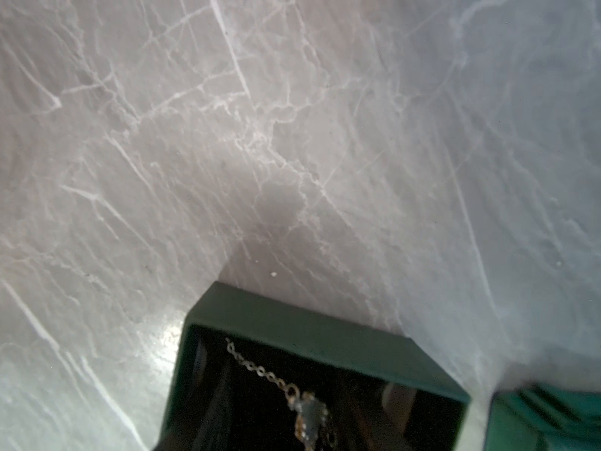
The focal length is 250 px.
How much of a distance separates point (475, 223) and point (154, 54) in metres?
0.14

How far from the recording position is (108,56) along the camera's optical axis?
0.09m

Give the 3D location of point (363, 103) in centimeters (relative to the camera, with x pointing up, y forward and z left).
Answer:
(4.3, 9.8, -2.4)

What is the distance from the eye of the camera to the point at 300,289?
101 mm

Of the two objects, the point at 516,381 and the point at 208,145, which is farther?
the point at 516,381

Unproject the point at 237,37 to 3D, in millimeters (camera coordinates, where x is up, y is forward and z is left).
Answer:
(65, 91, 24)

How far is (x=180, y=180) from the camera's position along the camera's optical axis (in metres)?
0.09

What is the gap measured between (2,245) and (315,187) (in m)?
0.12

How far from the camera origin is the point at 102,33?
86mm

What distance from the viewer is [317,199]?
99 millimetres

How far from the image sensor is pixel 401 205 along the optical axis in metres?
0.10

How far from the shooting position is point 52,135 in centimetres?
8.7

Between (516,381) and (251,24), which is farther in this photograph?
(516,381)

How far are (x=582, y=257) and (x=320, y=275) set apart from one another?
4.22 inches

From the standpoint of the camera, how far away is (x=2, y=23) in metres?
0.08

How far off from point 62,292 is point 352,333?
0.363 feet

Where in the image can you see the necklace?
(266,373)
